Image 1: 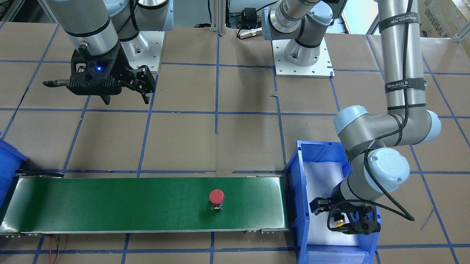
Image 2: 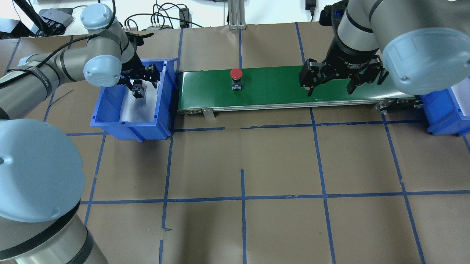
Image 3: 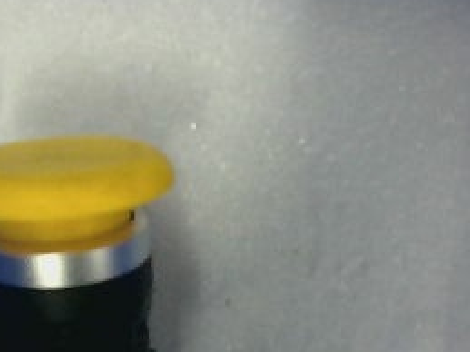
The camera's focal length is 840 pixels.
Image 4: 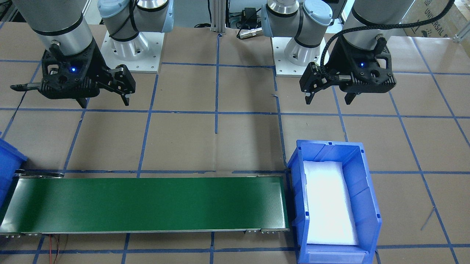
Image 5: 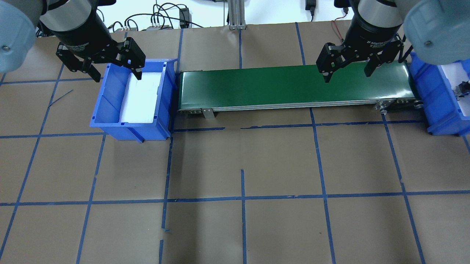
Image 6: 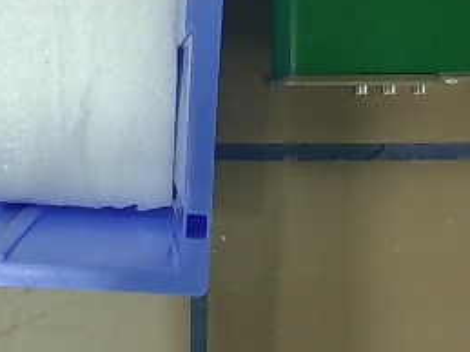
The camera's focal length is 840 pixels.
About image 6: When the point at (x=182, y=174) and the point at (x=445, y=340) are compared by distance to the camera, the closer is the point at (x=182, y=174).
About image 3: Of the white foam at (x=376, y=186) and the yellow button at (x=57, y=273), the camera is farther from the white foam.
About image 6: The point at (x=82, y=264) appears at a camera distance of 35 centimeters.
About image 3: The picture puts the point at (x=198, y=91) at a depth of 16 centimeters.
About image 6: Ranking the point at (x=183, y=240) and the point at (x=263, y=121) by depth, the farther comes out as the point at (x=263, y=121).
